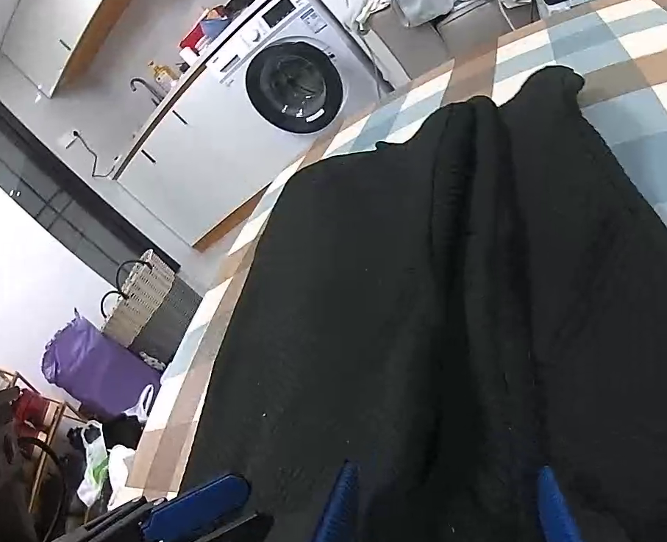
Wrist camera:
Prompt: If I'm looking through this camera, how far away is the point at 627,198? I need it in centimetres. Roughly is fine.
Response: 17 cm.

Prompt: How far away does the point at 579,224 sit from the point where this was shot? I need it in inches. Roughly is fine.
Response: 7 in.

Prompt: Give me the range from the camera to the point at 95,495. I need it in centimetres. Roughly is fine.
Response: 116 cm.

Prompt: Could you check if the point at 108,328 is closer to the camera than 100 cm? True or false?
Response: False.

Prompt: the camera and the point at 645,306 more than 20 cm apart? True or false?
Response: False.

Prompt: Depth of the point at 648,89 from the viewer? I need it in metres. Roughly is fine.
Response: 0.24 m.

